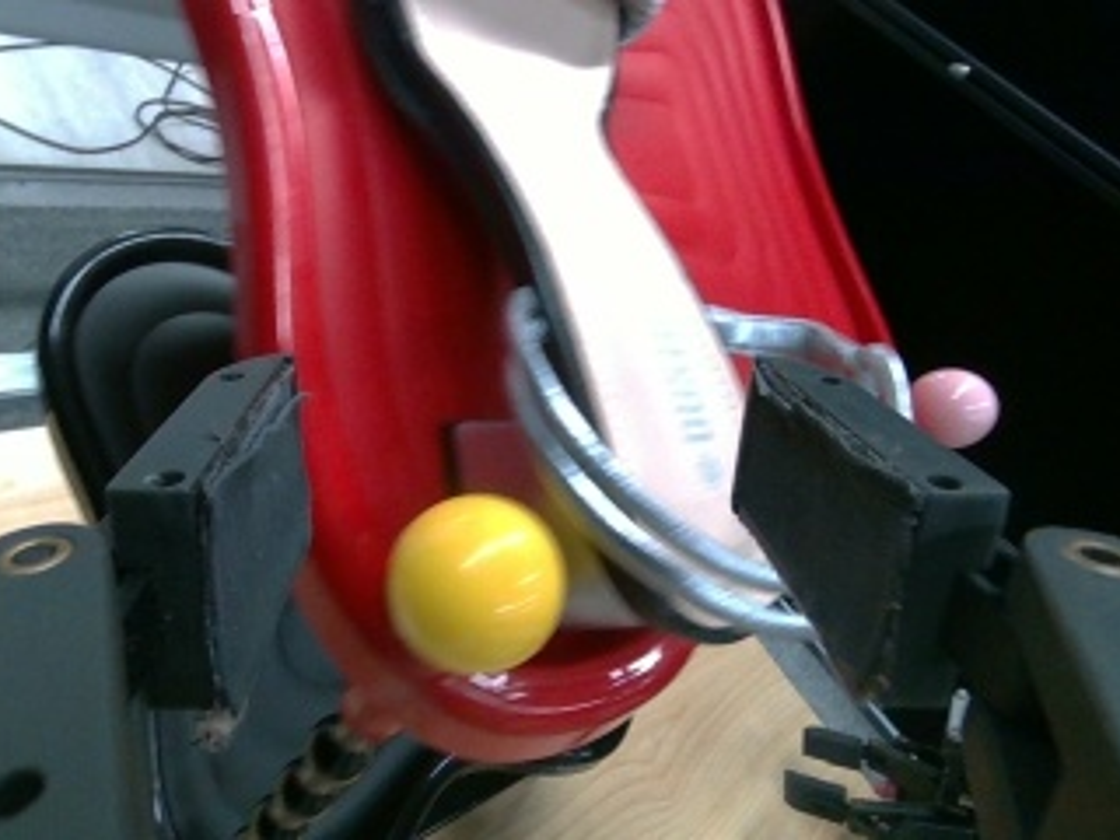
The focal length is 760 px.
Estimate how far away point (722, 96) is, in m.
0.30
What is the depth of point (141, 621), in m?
0.07
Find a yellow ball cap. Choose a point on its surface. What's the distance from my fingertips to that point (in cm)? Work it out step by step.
Where the fingertips would meet: at (509, 387), depth ≈ 10.8 cm
Yellow ball cap: at (477, 561), depth ≈ 12.7 cm
Ahead = object depth - fingertip depth = 12.7 - 10.8 = 1.9 cm
Right of the fingertips ≈ -0.4 cm
Down from the fingertips ≈ 2.8 cm
Distance = √(ahead² + right² + down²) = √(1.9² + (-0.4)² + 2.8²) = 3.4 cm
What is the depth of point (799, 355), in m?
0.18
